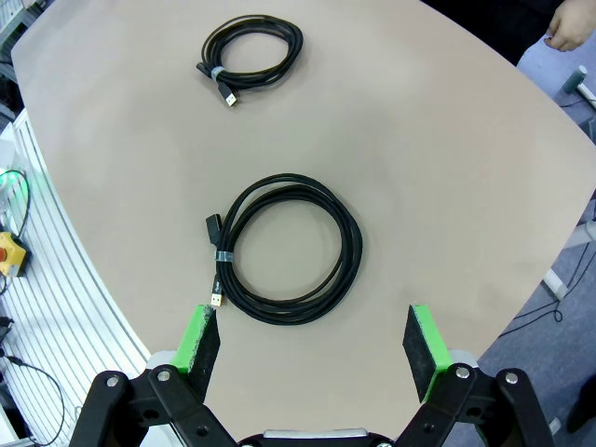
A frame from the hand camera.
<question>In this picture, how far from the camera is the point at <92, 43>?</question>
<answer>The point at <92, 43> sits about 0.495 m away.</answer>
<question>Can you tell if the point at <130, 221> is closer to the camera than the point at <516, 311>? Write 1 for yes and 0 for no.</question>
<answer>0</answer>
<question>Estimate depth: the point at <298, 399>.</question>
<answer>Roughly 0.327 m.</answer>
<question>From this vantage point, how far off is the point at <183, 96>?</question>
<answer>Looks like 0.422 m.</answer>
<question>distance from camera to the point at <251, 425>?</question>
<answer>I'd say 0.329 m.</answer>
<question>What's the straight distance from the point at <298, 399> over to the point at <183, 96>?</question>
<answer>That's roughly 0.407 m.</answer>
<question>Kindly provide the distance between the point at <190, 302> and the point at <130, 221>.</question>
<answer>I get 0.135 m.</answer>
